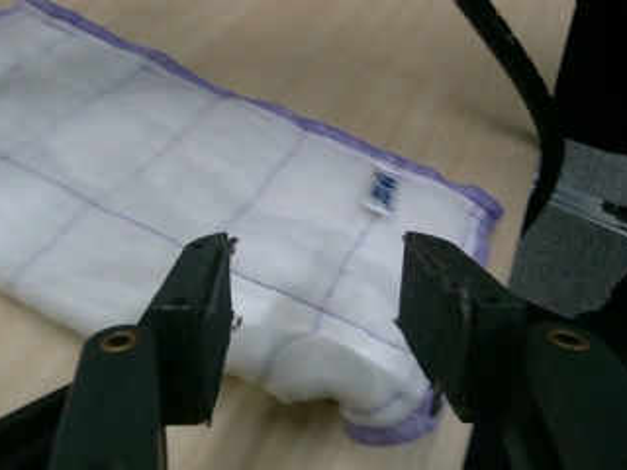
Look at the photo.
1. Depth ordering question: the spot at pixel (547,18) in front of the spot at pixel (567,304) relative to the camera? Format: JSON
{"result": true}
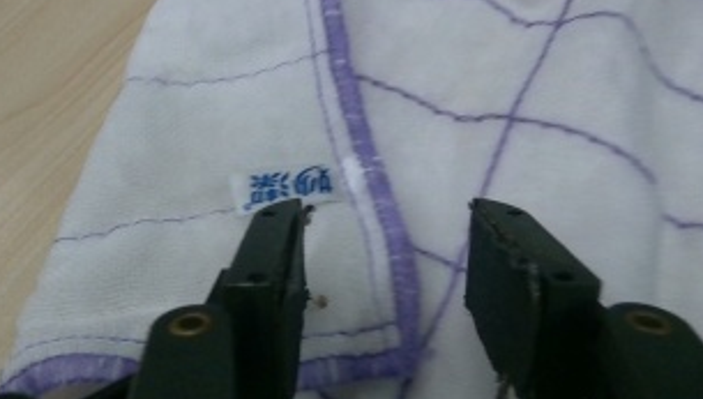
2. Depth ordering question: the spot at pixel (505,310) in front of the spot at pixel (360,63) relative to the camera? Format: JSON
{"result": true}
